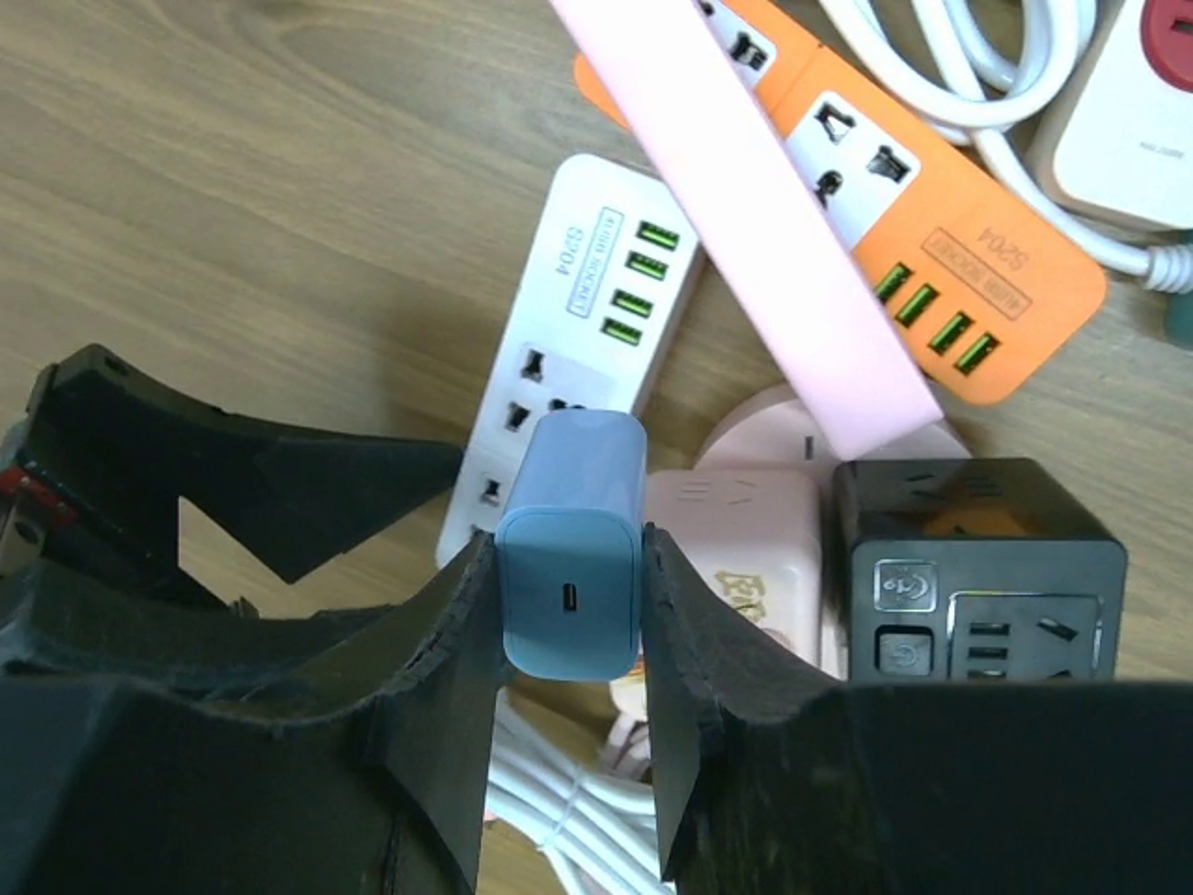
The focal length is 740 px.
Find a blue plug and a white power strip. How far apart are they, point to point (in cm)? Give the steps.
Blue plug: pixel (573, 545), depth ≈ 13.3 cm
White power strip: pixel (588, 317), depth ≈ 23.1 cm
Gap in the image plane ≈ 5.9 cm
Depth gap = 23.1 − 13.3 = 9.8 cm
Straight-line distance = √(gap in the image plane² + depth gap²) = √(5.9² + 9.8²) = 11.4 cm
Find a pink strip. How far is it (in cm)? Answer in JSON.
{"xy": [746, 207], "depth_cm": 16.8}
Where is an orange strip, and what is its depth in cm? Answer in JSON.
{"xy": [895, 187], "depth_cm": 19.8}
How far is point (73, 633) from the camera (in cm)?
12.4
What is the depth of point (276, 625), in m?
0.158
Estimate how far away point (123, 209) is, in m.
0.299
